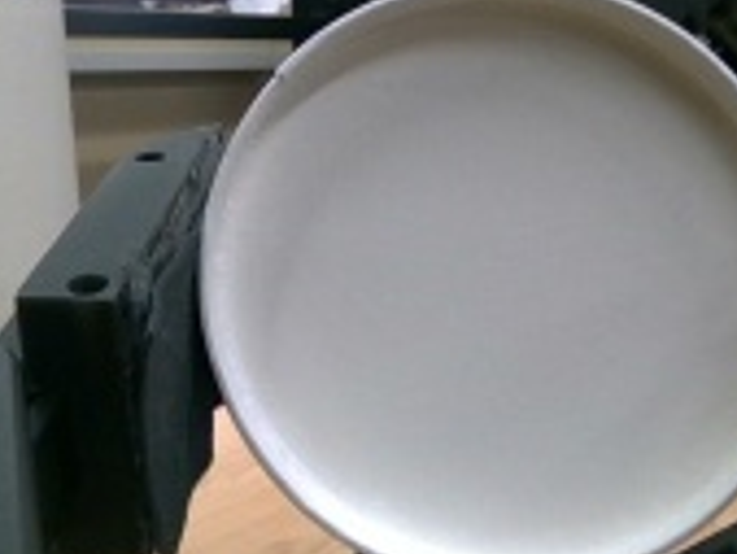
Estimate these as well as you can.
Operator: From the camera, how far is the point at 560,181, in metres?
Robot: 0.096 metres
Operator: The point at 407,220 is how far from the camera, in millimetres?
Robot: 97 millimetres
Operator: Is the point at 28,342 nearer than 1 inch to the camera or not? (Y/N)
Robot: N
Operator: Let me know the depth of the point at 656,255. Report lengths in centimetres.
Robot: 9.4 centimetres
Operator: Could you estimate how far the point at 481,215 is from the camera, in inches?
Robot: 3.8 inches
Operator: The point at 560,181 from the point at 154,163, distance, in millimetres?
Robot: 42 millimetres
